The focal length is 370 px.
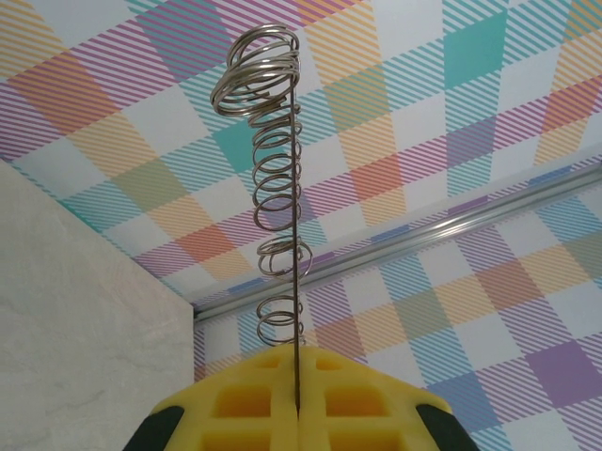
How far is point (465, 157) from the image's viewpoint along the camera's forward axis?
685 mm

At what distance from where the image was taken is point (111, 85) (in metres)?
0.465

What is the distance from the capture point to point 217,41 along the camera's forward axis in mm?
453

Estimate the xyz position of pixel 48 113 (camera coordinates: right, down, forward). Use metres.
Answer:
(-0.321, -0.147, 0.474)

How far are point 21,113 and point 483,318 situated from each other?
81.3cm

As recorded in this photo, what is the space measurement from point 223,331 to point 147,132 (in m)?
0.515

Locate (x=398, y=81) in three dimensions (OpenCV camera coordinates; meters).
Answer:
(0.151, -0.214, 0.540)

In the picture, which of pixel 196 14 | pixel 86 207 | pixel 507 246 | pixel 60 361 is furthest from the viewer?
pixel 507 246

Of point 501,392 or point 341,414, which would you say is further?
point 501,392

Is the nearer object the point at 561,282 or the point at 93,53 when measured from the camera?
the point at 93,53

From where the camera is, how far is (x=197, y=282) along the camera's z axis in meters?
0.818

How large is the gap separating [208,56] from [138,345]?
0.467m

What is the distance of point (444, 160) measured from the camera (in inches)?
26.81

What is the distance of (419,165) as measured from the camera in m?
0.679

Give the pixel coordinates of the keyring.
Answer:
(296, 282)

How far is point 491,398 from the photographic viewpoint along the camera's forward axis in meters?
0.622

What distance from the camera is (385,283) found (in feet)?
2.651

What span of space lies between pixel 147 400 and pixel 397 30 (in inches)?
26.01
